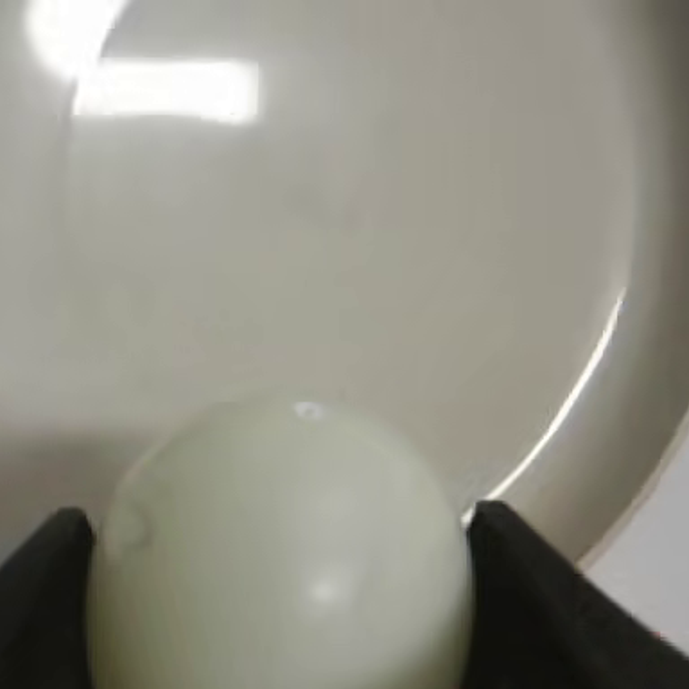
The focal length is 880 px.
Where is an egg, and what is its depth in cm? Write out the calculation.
Pixel: (279, 619)
Edge pixels: (89, 593), (467, 650)
Size in the image = sqrt((467 - 89)**2 + (650 - 593)**2) = 382 px
Actual size ~ 4.5 cm
Depth = focal length * actual size / size in the image = 880 * 4.5 / 382 = 10.4 cm
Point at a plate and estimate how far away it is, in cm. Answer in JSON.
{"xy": [646, 377], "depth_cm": 21.7}
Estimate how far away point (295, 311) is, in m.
0.21
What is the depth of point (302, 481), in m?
0.10
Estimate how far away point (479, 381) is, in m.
0.22
